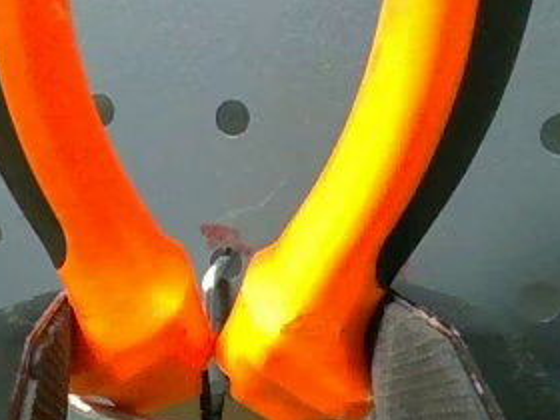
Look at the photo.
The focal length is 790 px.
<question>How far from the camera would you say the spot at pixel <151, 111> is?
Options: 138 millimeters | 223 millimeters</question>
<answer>138 millimeters</answer>
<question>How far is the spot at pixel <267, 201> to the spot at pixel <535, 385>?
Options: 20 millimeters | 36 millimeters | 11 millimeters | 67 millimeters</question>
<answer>67 millimeters</answer>
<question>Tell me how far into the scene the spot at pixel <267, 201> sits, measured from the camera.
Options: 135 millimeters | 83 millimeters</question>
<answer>135 millimeters</answer>
